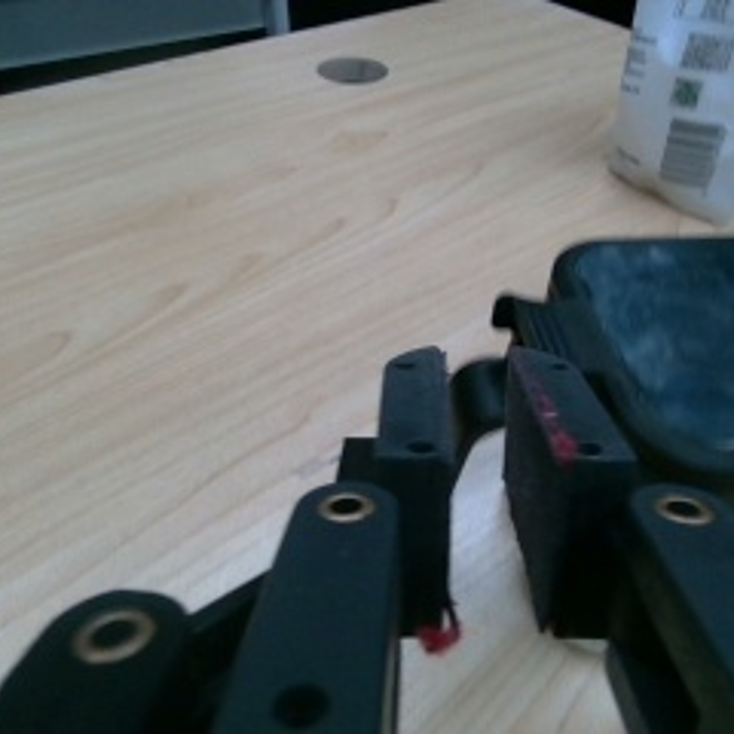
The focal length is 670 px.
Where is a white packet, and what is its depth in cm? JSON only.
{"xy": [704, 50], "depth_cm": 30.2}
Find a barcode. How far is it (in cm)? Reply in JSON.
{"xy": [695, 139], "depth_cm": 32.2}
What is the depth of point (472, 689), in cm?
17.2
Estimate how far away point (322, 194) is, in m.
0.342
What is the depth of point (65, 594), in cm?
18.4
